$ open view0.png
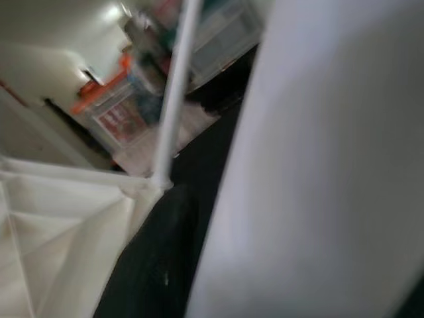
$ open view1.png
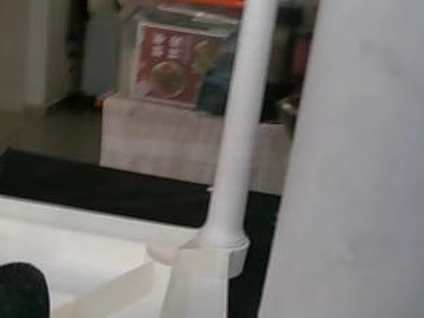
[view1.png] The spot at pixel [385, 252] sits 96 mm from the camera.
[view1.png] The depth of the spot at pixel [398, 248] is 95 mm.
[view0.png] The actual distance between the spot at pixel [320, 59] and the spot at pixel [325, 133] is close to 27 mm.
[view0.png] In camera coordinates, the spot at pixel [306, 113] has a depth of 96 mm.
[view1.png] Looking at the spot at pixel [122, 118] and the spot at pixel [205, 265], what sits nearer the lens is the spot at pixel [205, 265].
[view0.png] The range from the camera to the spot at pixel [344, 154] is 90 mm.
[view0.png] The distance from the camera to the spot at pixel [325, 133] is 92 mm.
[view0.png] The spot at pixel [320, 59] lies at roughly 96 mm from the camera.
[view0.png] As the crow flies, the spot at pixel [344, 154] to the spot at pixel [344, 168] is 5 mm.
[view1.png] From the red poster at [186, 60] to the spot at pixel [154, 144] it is 226 mm.
